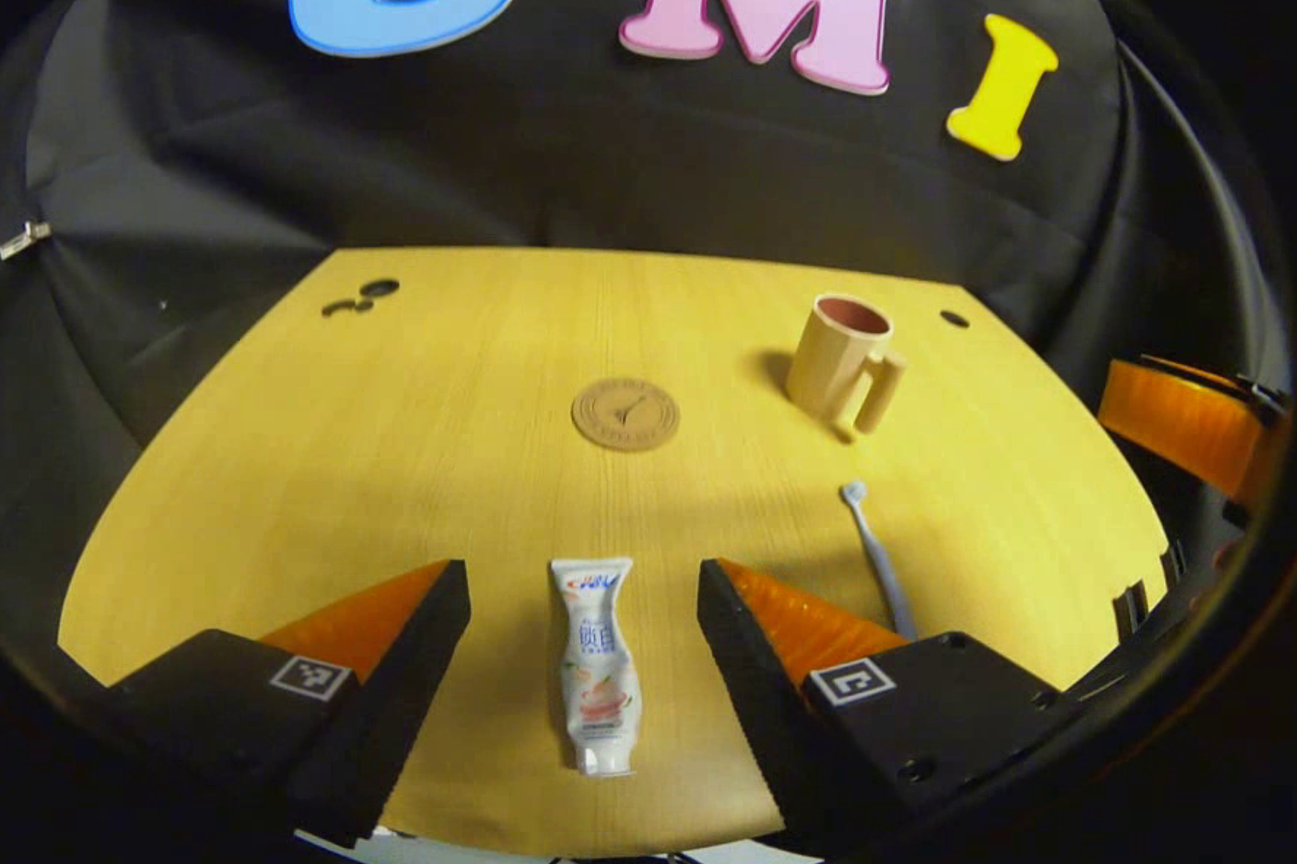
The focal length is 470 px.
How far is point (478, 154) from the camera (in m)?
0.55
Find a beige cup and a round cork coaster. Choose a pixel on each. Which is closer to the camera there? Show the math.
Beige cup: pixel (844, 345), depth: about 33.7 cm
Round cork coaster: pixel (623, 414), depth: about 40.0 cm
Depths: 33.7 < 40.0
Answer: beige cup
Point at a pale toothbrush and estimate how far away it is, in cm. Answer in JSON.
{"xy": [876, 559], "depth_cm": 25.6}
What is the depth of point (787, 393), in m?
0.43
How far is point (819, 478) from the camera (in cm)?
33.3
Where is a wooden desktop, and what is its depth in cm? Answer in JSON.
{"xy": [388, 453], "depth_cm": 34.4}
